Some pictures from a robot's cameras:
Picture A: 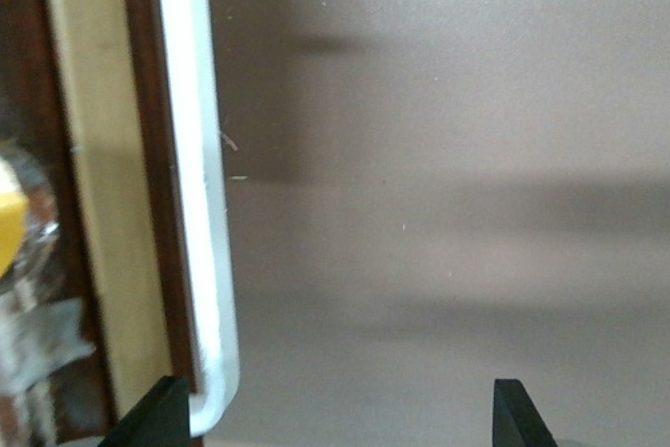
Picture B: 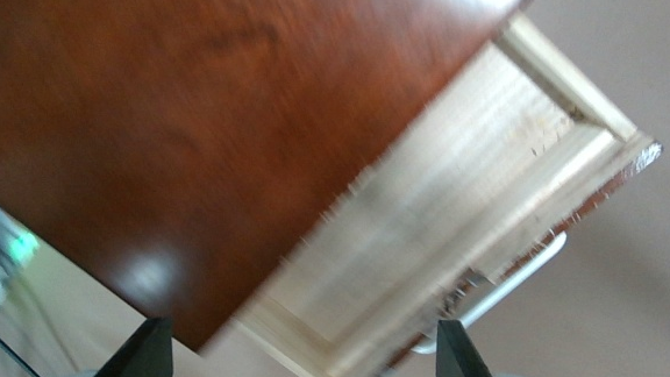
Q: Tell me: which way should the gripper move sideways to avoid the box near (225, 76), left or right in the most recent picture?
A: right
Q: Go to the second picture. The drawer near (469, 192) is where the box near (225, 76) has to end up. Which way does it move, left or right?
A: right
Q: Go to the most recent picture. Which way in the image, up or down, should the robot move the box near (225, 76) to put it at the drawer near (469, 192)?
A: down
